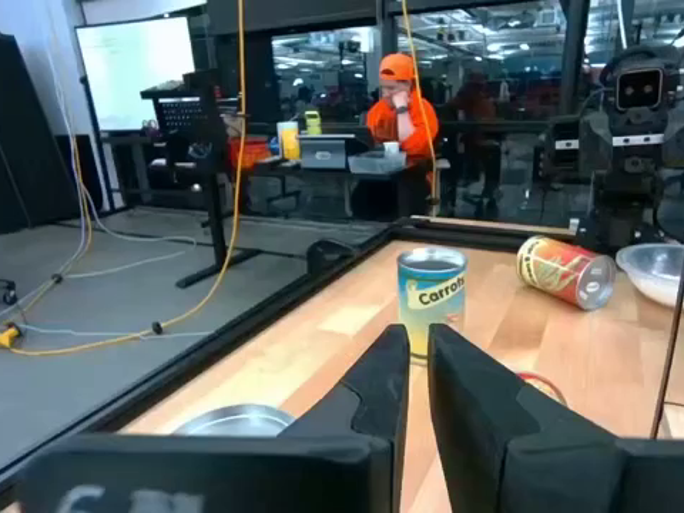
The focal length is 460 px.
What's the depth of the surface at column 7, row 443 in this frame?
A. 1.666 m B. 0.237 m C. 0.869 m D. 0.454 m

A

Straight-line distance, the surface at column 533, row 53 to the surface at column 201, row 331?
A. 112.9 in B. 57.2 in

A

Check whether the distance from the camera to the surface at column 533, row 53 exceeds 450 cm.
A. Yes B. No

B

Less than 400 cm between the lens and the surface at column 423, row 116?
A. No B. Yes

B

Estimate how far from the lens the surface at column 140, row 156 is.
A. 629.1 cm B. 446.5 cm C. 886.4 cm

B

